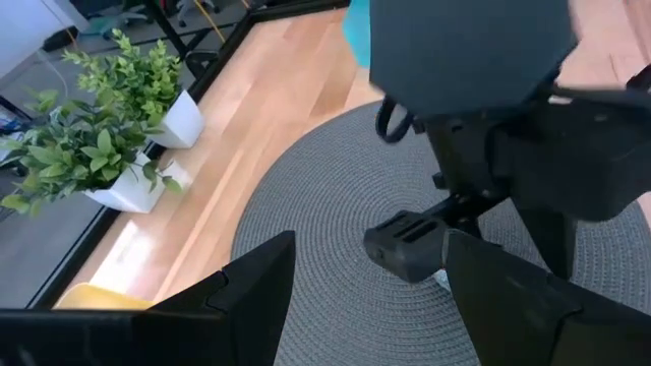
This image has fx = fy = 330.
Q: How far does the surface at x=31, y=112 lie from the point of view of this shot? Report lengths in centimetres. Leave out the unit.
A: 273.4
Q: Is the surface at x=488, y=18 in excess of 16cm from the lens? (Y/N)
A: N
Q: What's the z-distance of the surface at x=316, y=347 from the camera? Report lengths in centimetres. Leave out the unit.
A: 27.5
Q: How far is the surface at x=221, y=234 from where the picture was taken? Report lengths in centimetres. Leave out the unit.
A: 38.5
